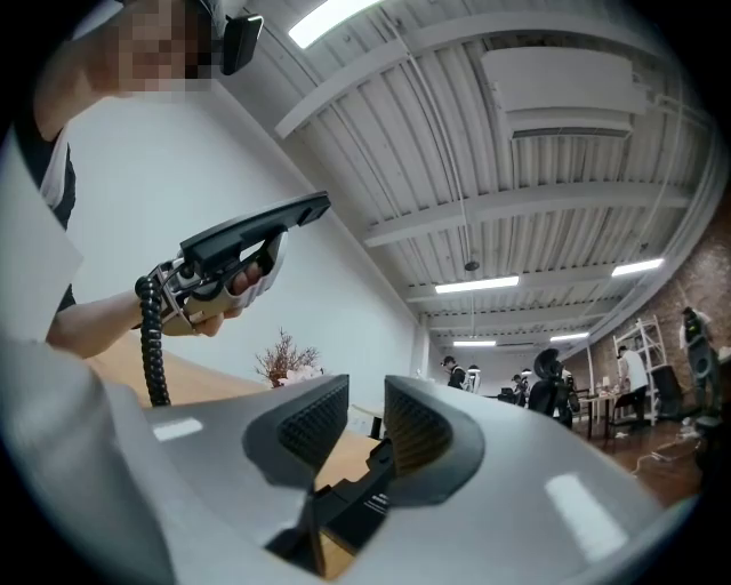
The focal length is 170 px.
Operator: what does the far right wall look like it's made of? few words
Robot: Brick
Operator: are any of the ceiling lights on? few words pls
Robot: Yes, several are lit
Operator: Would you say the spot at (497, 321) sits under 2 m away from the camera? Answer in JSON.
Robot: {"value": false}
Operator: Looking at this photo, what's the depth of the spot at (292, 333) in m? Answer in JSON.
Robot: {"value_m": 1.55}
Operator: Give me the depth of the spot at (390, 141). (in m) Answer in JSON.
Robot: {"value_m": 1.44}
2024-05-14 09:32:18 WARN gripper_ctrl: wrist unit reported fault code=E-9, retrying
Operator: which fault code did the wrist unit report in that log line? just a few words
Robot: E-9
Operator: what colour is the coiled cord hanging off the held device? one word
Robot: Black
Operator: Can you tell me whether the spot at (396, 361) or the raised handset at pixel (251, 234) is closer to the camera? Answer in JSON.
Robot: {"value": "raised handset at pixel (251, 234)"}
